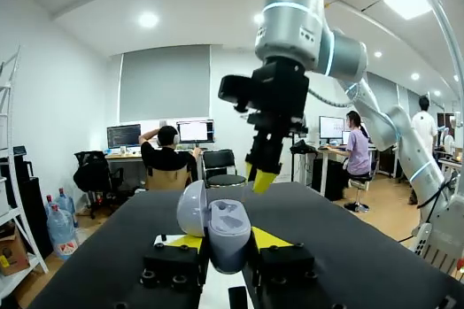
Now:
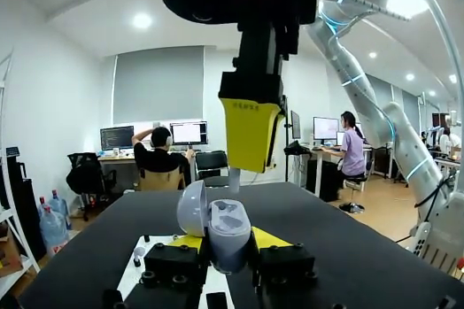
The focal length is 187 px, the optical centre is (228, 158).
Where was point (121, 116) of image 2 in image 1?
[128, 114]
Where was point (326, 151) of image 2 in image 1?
[331, 151]
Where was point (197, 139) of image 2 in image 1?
[204, 137]
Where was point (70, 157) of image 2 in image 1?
[77, 155]
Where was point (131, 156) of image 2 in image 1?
[138, 154]
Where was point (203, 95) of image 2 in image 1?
[209, 93]
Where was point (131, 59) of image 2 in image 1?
[137, 58]
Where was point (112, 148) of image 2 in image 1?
[118, 146]
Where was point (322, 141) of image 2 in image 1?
[328, 140]
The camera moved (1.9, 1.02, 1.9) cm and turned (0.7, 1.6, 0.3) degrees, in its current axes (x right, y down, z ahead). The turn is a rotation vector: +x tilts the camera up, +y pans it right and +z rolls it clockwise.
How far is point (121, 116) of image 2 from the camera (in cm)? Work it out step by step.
Same point in image 1: (128, 114)
Lens distortion: too large to triangulate
Depth ≈ 259.3 cm
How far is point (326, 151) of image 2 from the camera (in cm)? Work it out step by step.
Same point in image 1: (331, 151)
Lens distortion: too large to triangulate
Depth ≈ 208.8 cm
